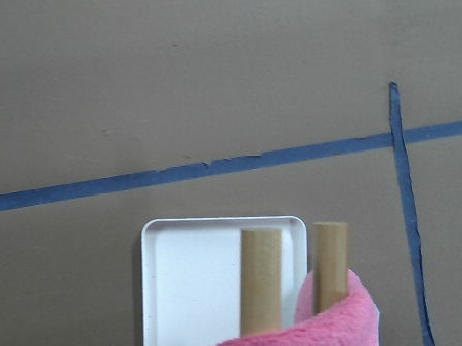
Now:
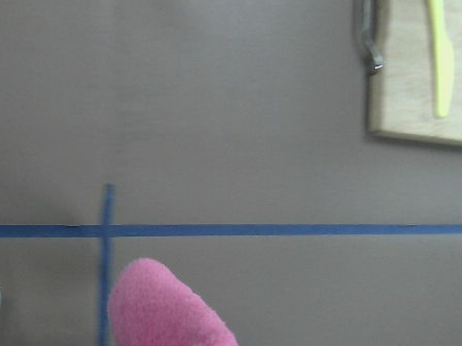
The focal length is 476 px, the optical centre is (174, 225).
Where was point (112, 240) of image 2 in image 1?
[407, 148]
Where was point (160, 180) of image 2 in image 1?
[448, 68]
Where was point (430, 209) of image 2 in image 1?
out of view
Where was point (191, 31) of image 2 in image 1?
out of view
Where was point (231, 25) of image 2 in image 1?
out of view
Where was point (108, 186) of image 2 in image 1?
[392, 85]
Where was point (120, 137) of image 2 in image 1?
[396, 25]
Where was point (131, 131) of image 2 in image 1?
[407, 15]
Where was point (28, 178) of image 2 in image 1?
[306, 91]
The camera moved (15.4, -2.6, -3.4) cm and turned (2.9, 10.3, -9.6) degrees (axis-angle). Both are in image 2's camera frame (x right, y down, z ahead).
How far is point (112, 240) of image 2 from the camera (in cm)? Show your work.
In image 1: (407, 148)
Lens distortion: small
Without the rotation = (407, 148) rotated by (-2.9, -10.3, 9.6) degrees = (315, 207)
Shift in x = 315 - 112 = 203 px
Pixels from centre = 315 - 174 = 141 px
Depth = (focal length * move right - pixels from centre * move ahead) / shift = (476 * 15.4 - 141 * (-3.4)) / 203 = (7330.4 - (-479.4)) / 203 = 7809.8 / 203 = 38.5 cm
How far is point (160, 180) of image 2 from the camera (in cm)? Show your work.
In image 1: (448, 68)
Lens distortion: small
Without the rotation = (448, 68) rotated by (-2.9, -10.3, 9.6) degrees = (359, 142)
Shift in x = 359 - 160 = 199 px
Pixels from centre = 359 - 174 = 185 px
Depth = (focal length * move right - pixels from centre * move ahead) / shift = (476 * 15.4 - 185 * (-3.4)) / 199 = (7330.4 - (-629)) / 199 = 7959.4 / 199 = 40.0 cm
